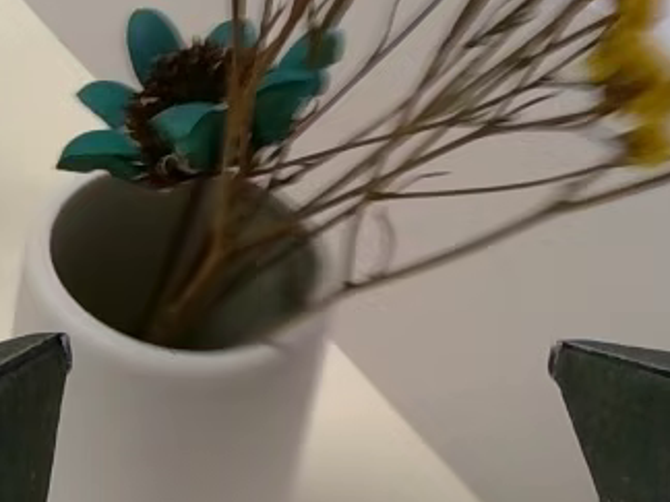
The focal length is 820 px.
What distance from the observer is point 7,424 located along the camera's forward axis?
0.07m

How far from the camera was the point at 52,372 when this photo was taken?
9.3 cm

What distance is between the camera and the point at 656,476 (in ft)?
0.28

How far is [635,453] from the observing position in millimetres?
89

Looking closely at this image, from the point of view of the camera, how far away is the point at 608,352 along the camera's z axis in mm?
98

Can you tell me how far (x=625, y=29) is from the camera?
0.494ft
